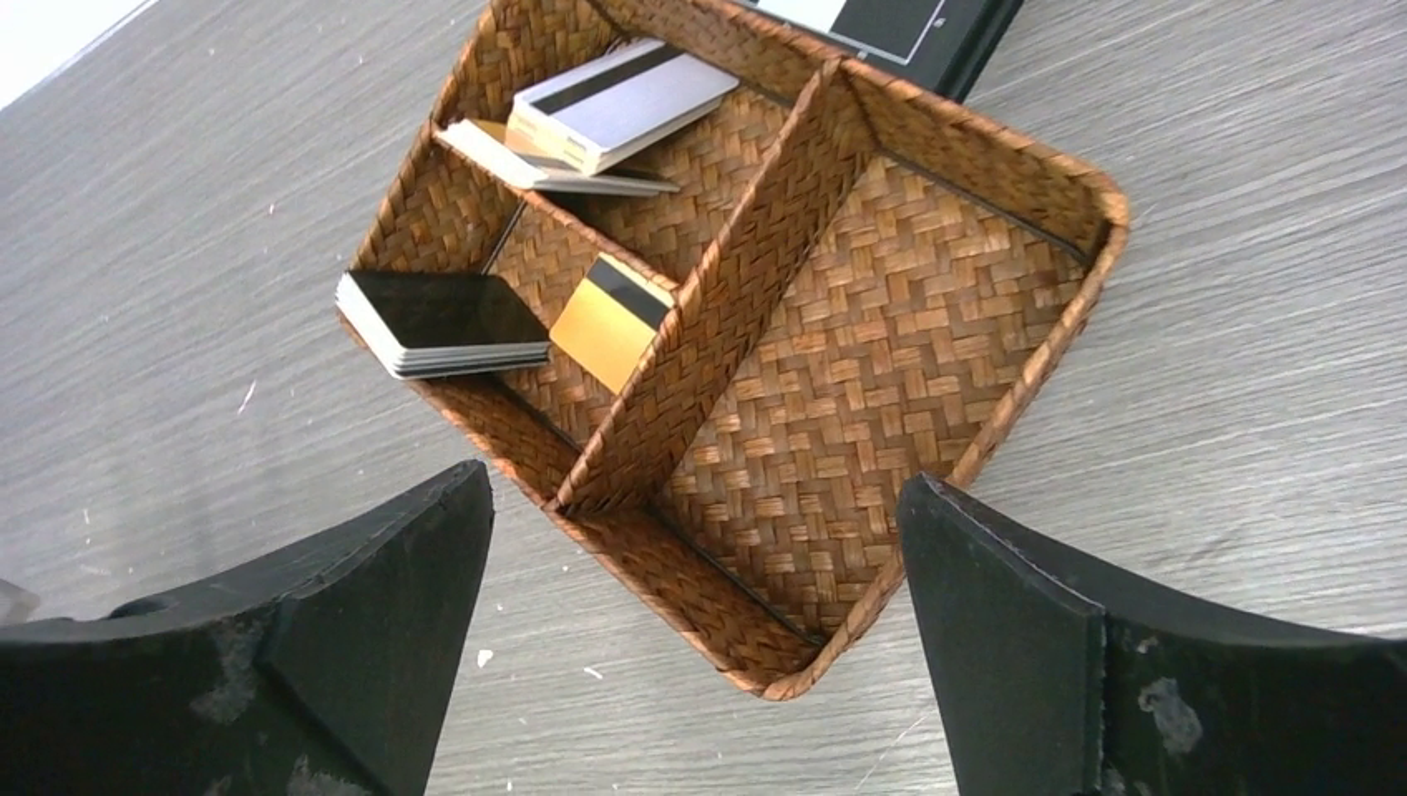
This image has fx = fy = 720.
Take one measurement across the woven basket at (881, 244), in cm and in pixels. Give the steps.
Physical size ~ 18.8 cm
Edges: (549, 513), (857, 60)
Size in pixels = sqrt((857 - 549)**2 + (513 - 60)**2) = 548 px
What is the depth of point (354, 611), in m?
0.09
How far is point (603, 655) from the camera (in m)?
0.34
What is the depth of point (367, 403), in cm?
41.3
